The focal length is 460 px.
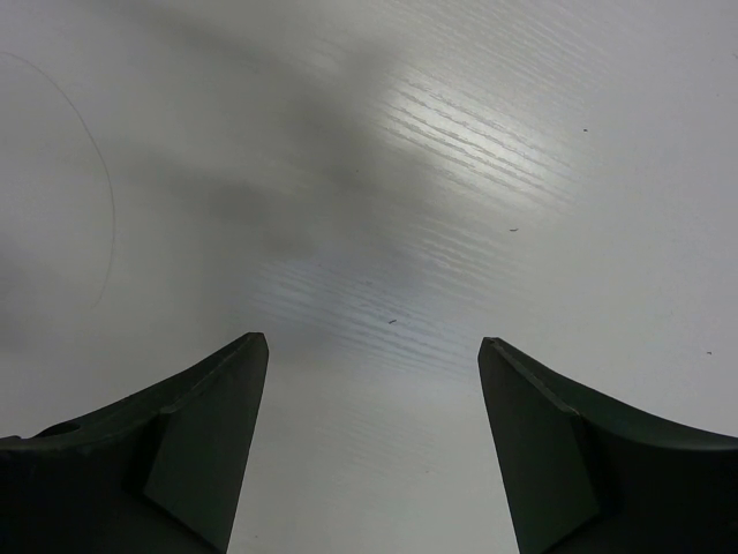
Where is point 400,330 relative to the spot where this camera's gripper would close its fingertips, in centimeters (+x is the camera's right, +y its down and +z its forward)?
(1.4, 0.1, 6.2)

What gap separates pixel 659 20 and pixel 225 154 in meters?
0.173

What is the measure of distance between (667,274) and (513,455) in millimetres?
144

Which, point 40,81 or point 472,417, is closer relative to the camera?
point 40,81

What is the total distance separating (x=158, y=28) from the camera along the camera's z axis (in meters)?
0.162

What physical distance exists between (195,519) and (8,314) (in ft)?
0.548

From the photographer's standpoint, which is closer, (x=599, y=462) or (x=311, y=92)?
(x=599, y=462)

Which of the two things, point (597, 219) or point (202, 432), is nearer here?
point (202, 432)

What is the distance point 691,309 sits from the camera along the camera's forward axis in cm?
21.4

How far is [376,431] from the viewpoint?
9.08 inches

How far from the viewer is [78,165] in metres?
0.177

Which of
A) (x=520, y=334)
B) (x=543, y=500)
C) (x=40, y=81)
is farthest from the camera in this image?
(x=520, y=334)

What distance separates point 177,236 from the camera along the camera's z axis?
0.621 feet

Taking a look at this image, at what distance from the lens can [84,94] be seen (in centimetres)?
16.8

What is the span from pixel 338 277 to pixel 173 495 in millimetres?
125

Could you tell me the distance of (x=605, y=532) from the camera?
0.069 m

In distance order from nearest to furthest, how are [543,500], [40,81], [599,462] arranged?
[599,462] < [543,500] < [40,81]

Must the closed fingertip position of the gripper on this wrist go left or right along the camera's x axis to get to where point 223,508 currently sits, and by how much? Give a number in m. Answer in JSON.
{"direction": "left", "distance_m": 0.035}

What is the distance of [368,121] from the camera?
6.95 inches

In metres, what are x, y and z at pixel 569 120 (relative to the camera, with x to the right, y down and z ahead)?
(0.077, -0.065, 0.180)

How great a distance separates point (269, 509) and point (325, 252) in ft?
0.496

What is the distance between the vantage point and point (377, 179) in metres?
0.185

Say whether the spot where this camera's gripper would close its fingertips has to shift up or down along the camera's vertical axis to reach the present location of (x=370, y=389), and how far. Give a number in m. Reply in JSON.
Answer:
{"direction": "down", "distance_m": 0.030}

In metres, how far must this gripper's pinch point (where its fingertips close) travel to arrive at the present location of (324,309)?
0.060

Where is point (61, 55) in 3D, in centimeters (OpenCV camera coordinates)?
(-11.5, -8.2, 16.3)

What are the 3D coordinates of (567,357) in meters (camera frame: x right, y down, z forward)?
(0.093, 0.036, 0.220)
